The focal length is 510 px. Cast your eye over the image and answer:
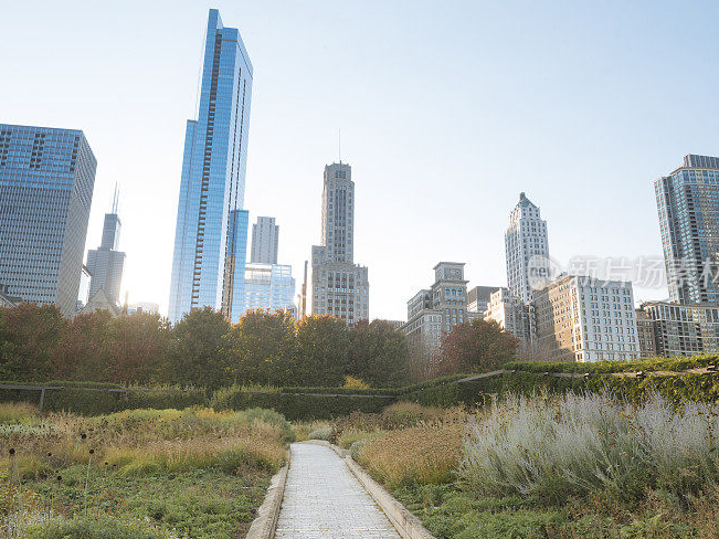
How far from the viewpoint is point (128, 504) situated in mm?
5984

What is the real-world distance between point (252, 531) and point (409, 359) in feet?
125

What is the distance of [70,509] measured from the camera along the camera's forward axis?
5648 mm

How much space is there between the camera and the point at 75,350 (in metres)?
27.5

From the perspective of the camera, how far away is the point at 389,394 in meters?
26.8

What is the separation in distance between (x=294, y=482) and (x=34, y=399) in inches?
749

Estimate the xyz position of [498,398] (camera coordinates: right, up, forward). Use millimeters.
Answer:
(4589, -4296, 17088)

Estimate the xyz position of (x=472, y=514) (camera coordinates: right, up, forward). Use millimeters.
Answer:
(1179, -2587, 5404)

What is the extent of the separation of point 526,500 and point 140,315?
29.9 metres

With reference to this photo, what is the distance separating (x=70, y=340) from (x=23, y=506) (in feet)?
86.5

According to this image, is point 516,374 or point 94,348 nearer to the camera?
point 516,374

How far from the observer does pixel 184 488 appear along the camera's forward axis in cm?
724

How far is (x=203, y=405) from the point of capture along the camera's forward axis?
22539 mm

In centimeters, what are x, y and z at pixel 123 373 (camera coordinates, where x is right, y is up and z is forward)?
(-1340, -595, 2793)

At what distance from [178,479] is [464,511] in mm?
4748

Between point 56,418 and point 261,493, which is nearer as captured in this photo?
point 261,493

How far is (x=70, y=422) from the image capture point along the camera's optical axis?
1249cm

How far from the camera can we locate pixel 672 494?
510 centimetres

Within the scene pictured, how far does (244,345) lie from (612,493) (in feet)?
86.3

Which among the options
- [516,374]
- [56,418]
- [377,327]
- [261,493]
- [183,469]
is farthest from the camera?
[377,327]

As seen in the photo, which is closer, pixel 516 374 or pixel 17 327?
pixel 516 374

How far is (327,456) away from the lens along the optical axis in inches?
537

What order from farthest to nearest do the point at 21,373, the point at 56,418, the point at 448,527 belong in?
the point at 21,373
the point at 56,418
the point at 448,527
